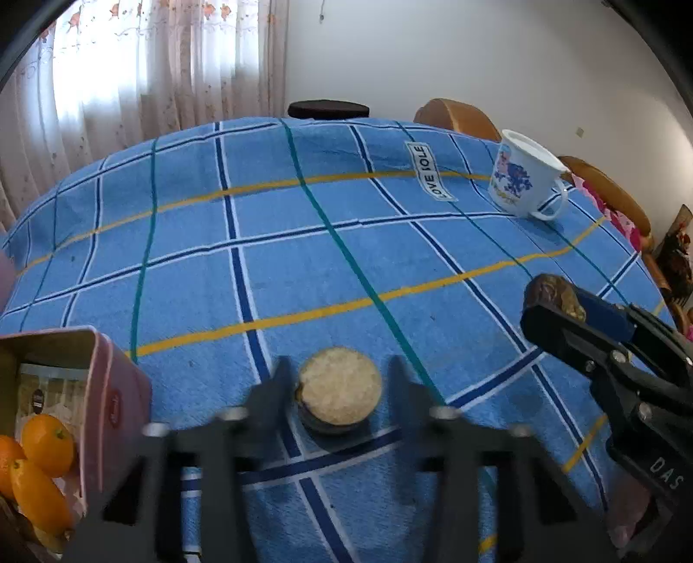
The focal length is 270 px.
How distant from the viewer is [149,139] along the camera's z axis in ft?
2.676

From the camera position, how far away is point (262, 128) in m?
0.235

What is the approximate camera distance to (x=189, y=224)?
0.651 feet

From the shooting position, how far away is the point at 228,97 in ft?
3.931

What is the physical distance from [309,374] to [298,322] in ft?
0.168

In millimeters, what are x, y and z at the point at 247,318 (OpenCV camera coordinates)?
(-52, 13, 145)

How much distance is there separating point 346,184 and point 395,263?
119mm

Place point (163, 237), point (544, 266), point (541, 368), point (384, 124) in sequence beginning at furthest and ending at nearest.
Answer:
point (384, 124) → point (544, 266) → point (163, 237) → point (541, 368)

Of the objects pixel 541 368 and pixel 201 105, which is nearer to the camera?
pixel 541 368

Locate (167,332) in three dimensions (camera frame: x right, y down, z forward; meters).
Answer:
(-0.102, 0.021, 0.133)

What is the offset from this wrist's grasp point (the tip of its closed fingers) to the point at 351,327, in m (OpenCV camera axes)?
(0.007, -0.017, 0.019)

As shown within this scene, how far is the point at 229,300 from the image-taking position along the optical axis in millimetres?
152

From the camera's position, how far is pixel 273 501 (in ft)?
0.280

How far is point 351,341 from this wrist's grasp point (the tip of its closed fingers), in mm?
17

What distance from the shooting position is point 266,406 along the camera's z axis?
0.267 feet

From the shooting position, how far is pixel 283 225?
20.5cm

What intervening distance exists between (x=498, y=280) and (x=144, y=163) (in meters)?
0.363

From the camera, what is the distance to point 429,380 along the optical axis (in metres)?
0.131

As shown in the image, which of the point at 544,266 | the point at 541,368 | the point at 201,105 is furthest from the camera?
the point at 201,105

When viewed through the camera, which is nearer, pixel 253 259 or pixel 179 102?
pixel 253 259

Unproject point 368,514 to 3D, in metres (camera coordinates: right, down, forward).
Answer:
(0.013, 0.094, 0.085)

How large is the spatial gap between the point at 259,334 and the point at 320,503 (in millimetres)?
92

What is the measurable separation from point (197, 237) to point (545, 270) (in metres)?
0.323

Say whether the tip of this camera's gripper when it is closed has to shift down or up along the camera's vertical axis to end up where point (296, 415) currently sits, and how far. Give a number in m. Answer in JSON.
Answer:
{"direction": "down", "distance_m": 0.021}

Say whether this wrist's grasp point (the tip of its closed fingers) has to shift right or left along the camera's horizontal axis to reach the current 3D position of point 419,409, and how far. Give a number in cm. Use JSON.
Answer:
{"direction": "right", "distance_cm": 2.7}

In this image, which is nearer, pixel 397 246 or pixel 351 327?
pixel 351 327

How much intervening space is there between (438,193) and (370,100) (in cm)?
217.9
